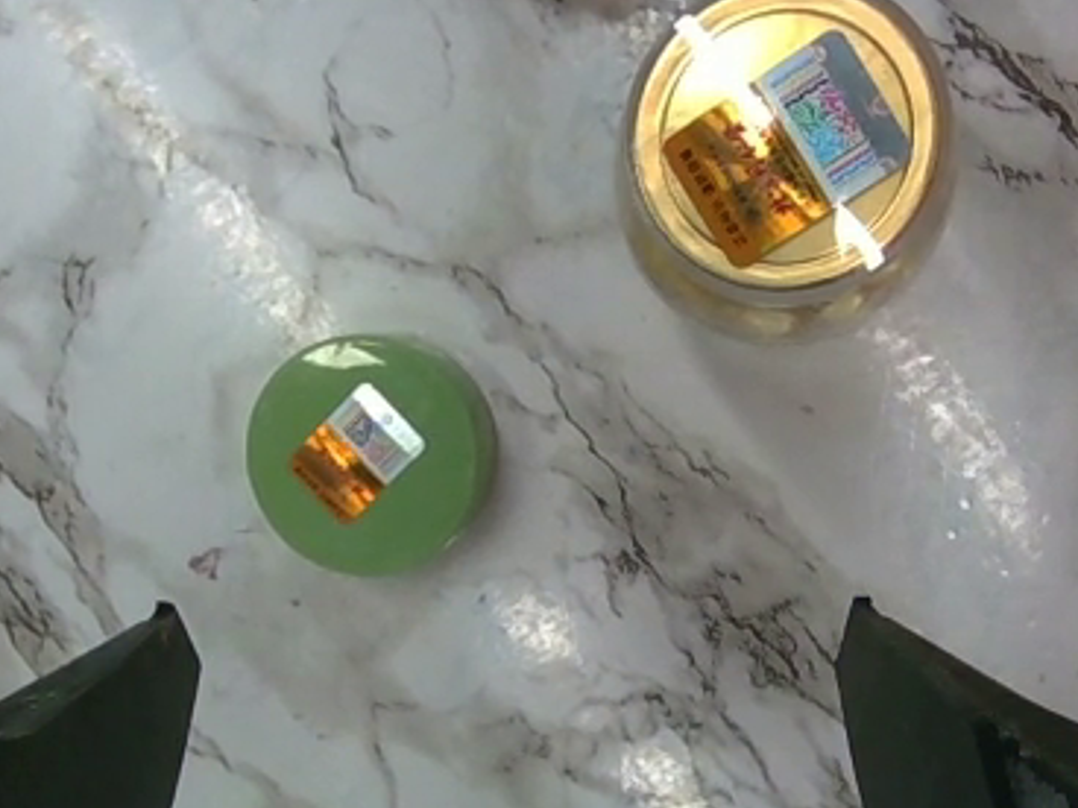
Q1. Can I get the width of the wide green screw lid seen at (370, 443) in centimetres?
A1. 5.1 cm

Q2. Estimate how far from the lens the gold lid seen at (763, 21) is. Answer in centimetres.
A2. 13.7 cm

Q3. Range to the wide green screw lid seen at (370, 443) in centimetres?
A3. 23.2 cm

